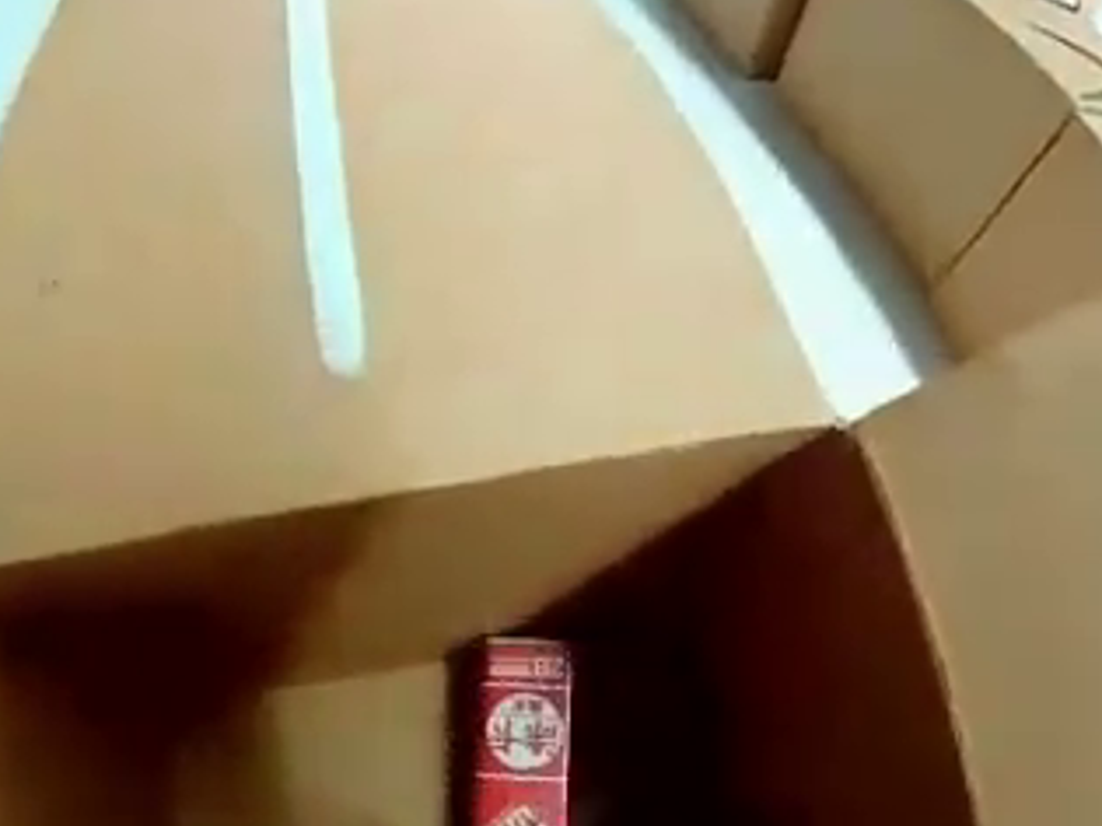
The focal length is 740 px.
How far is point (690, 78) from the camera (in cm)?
21.8
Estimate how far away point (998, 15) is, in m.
0.12
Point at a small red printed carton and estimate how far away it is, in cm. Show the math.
Location: (519, 743)
Edges: (470, 800), (565, 803)
Span in pixels = √((565 - 470)² + (803 - 800)²) = 95 px
Actual span ≈ 1.5 cm
Depth = focal length · actual span / span in pixels = 740 · 1.5 / 95 = 11.7 cm
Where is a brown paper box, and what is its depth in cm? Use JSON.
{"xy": [970, 691], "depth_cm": 5.6}
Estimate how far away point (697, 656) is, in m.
0.13
